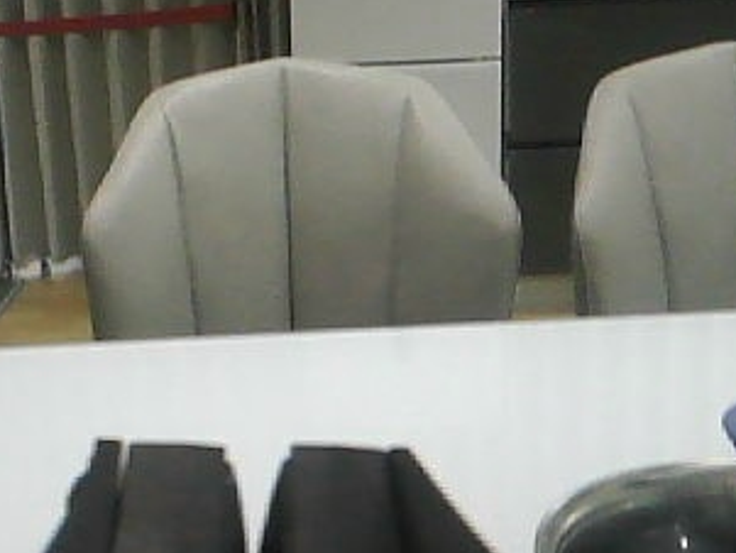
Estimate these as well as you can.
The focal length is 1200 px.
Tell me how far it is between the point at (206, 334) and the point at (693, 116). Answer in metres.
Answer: Around 0.61 m
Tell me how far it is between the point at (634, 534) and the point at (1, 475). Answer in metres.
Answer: Around 0.40 m
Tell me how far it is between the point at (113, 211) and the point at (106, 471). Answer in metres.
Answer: Around 1.20 m
